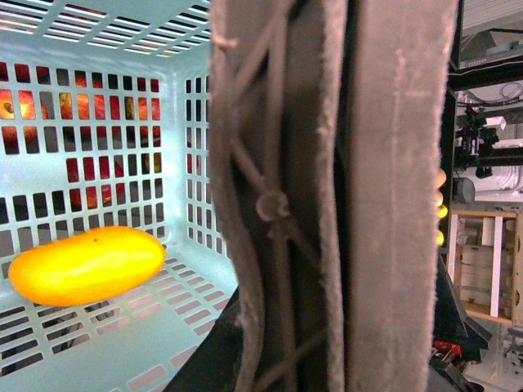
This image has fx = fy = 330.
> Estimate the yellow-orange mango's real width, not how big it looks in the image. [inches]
Approx. 2 inches.
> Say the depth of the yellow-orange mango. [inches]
Approx. 10 inches.
